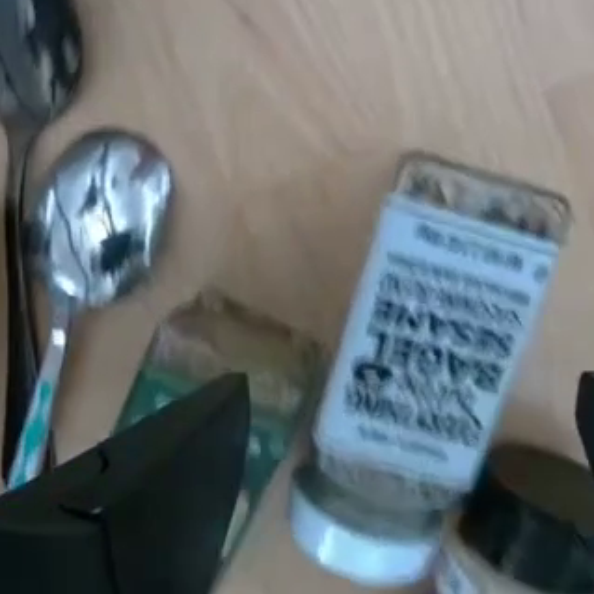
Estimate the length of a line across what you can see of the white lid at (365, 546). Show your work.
Real size ≈ 3.9 cm
Endpoints: (291, 519), (427, 569)
Apparent size = √((427 - 291)² + (569 - 519)²) = 145 px
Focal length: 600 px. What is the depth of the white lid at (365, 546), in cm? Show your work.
Depth = focal length × real size / apparent size = 600 × 3.9 / 145 = 16.1 cm
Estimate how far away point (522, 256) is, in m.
0.140
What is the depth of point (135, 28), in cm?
16.8
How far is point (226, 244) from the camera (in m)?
0.182
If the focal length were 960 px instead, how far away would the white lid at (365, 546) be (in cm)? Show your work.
Depth = focal length × real size / apparent size = 960 × 3.9 / 145 = 25.8 cm
